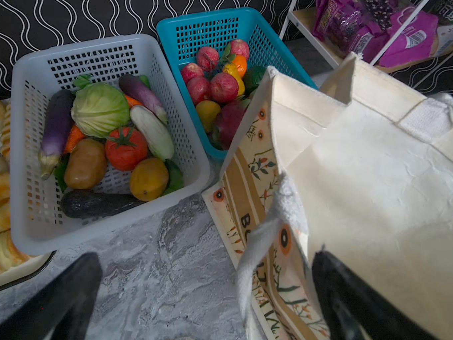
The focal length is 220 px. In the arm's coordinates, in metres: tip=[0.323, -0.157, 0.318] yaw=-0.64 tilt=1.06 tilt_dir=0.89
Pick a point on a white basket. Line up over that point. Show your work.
White basket: at (32, 165)
Spot straight below the gripper: (189, 290)
Gap right in the picture ≈ -0.244 m
Gap up in the picture ≈ 0.147 m
Picture right, in the arm's axes = (cos(yaw), sin(yaw)) = (cos(-0.64), sin(-0.64)) = (0.802, -0.597)
Picture up, in the arm's axes = (-sin(yaw), cos(yaw)) = (0.597, 0.802)
Move = gap right · picture right + gap up · picture up = -0.244 · (0.802, -0.597) + 0.147 · (0.597, 0.802) = (-0.108, 0.264) m
Target = tip + move = (0.323, -0.157) + (-0.108, 0.264) = (0.215, 0.107) m
Length of the move = √((-0.108)² + 0.264²) = 0.285 m
Lined up to begin with (within 0.02 m)? 0.285 ≥ 0.02, so no
